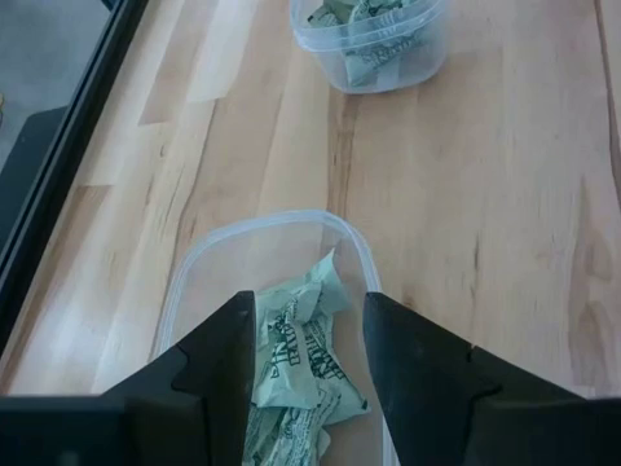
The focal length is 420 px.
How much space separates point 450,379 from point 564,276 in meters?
0.14

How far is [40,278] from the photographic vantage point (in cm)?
29.4

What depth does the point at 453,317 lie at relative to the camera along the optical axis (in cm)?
18.7

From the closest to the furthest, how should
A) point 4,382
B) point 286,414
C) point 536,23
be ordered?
point 286,414 → point 536,23 → point 4,382

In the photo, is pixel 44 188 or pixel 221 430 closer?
pixel 221 430

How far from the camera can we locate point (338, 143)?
0.818ft

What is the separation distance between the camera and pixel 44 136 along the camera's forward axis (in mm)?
1953

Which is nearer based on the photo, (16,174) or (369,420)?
(369,420)

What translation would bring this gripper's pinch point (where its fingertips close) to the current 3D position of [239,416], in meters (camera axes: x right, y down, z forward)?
(-0.014, 0.016, -0.028)

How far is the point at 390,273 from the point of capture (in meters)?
0.20

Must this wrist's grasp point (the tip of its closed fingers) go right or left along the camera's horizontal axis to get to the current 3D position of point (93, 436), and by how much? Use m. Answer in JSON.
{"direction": "left", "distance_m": 0.018}

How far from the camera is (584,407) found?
43mm

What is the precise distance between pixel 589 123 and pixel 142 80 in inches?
12.64

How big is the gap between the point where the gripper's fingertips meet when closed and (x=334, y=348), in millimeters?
94

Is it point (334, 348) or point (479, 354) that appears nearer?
point (479, 354)

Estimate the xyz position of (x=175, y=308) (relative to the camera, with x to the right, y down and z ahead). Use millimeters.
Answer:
(-80, 45, 241)

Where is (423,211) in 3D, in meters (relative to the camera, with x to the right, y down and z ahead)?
(0.055, -0.011, 0.213)

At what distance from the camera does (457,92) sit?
23.5cm

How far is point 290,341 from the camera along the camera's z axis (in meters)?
0.17

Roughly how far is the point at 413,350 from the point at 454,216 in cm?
14.0

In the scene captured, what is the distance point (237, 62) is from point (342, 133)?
0.12 m

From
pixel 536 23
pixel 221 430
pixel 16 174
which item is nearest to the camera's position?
pixel 221 430

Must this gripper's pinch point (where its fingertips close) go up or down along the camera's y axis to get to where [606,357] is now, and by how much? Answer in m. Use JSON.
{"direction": "down", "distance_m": 0.026}

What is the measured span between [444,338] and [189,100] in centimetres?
29.1

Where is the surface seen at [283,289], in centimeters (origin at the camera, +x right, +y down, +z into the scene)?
(-1.4, 2.8, 20.7)

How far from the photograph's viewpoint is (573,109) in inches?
8.18

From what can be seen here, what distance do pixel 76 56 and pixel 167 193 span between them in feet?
7.88
